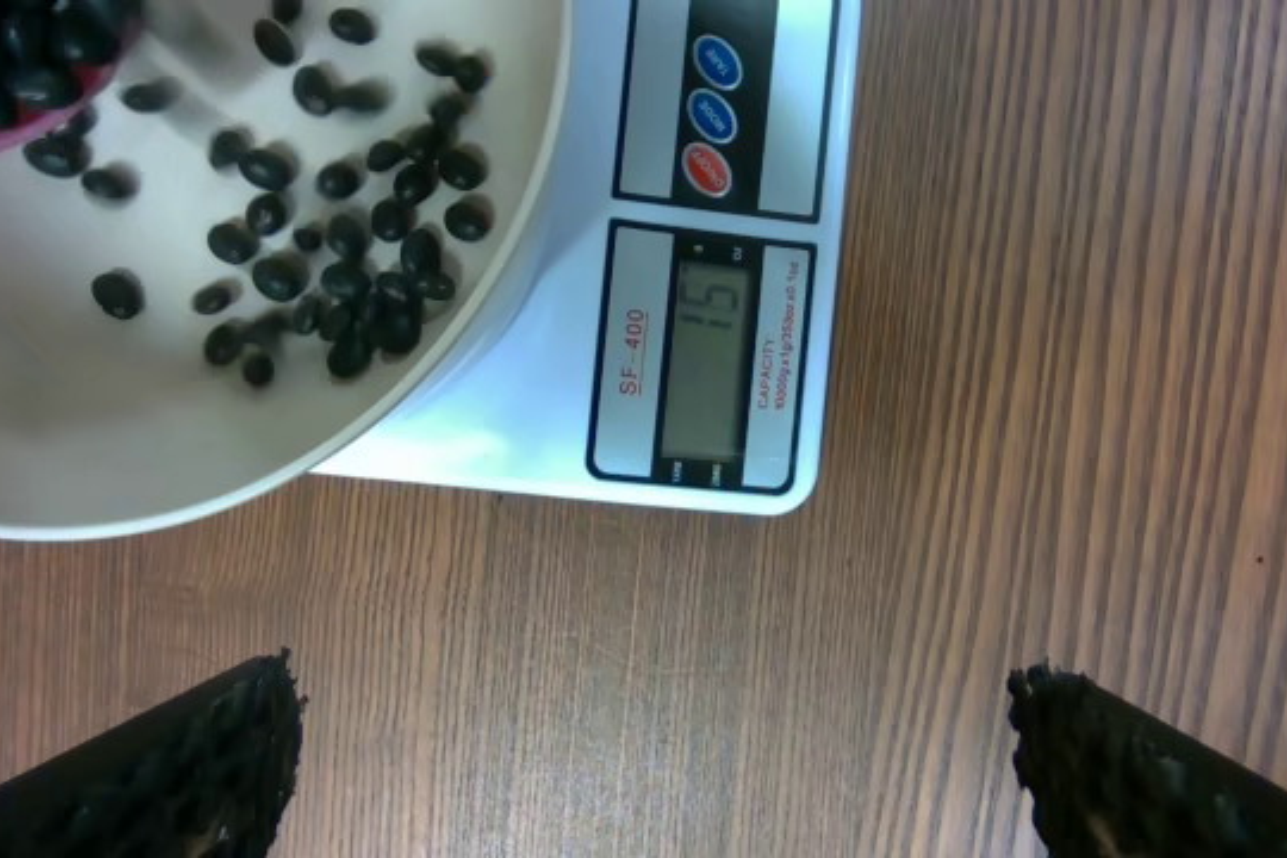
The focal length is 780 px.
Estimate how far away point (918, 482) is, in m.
0.220
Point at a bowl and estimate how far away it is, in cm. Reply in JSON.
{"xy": [89, 439], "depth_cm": 16.2}
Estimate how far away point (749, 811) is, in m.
0.223
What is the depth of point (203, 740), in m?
0.077
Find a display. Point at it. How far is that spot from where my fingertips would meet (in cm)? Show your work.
Where the fingertips would meet: at (670, 705), depth ~ 9.5 cm
Display: at (704, 389), depth ~ 20.4 cm
Ahead = object depth - fingertip depth = 20.4 - 9.5 = 10.9 cm
Right of the fingertips ~ 0.8 cm
Down from the fingertips ~ -4.5 cm
Total distance = sqrt(ahead**2 + right**2 + down**2) = sqrt(10.9**2 + 0.8**2 + (-4.5)**2) = 11.8 cm
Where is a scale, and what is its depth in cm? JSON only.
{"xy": [639, 396], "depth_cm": 20.3}
